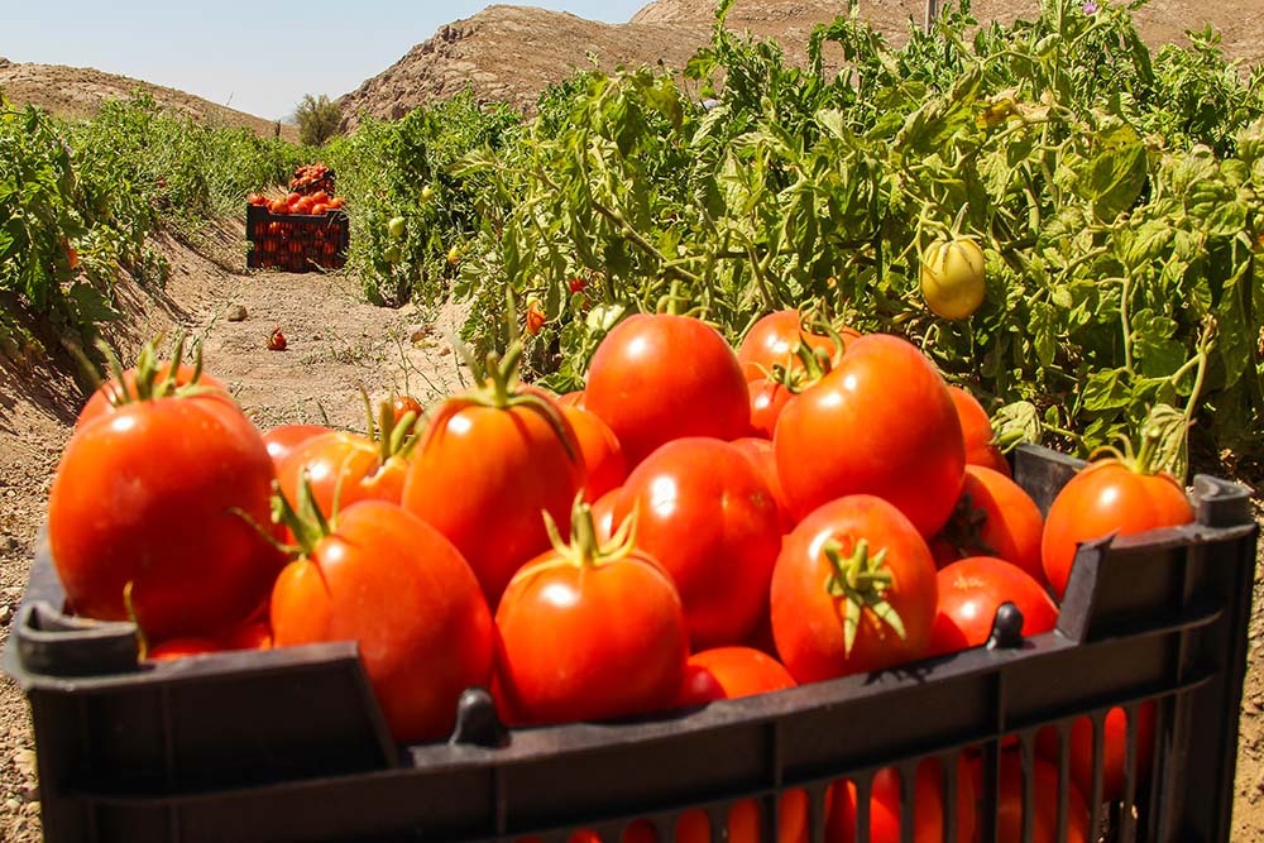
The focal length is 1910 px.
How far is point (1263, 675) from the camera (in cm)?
130.7
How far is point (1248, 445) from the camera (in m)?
1.466
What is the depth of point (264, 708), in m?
0.715
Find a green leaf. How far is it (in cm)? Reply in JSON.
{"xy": [1118, 180], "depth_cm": 136.1}
